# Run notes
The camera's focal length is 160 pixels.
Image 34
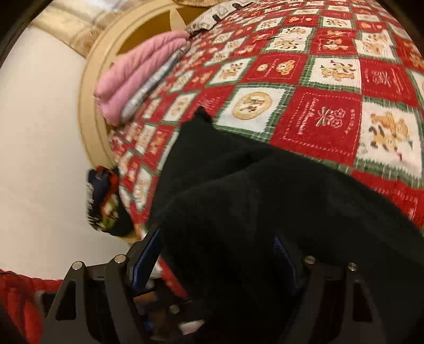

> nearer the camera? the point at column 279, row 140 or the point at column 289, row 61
The point at column 279, row 140.
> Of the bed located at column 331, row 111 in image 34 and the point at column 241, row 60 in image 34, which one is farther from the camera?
The point at column 241, row 60 in image 34.
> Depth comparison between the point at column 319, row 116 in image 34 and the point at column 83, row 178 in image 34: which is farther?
The point at column 83, row 178 in image 34.
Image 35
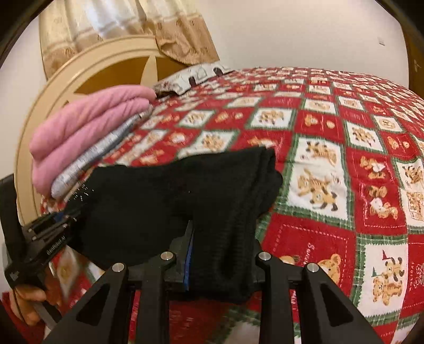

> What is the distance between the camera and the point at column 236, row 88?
About 542 millimetres.
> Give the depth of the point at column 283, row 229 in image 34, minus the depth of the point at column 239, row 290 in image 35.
32 millimetres.
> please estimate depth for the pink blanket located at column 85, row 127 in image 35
About 378 millimetres.
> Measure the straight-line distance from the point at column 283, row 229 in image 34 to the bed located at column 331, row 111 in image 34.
About 126 millimetres.
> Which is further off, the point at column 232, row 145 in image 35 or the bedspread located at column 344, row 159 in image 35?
The point at column 232, row 145 in image 35.
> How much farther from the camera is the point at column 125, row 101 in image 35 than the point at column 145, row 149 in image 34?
118 millimetres.
